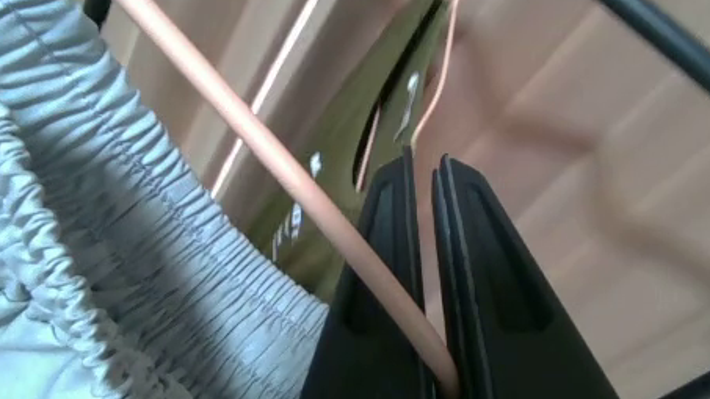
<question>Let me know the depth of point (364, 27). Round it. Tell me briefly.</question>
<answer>Around 61 cm.</answer>
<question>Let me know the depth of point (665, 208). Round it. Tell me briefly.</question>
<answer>Around 57 cm.</answer>
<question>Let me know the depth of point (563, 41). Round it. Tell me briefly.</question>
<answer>Around 53 cm.</answer>
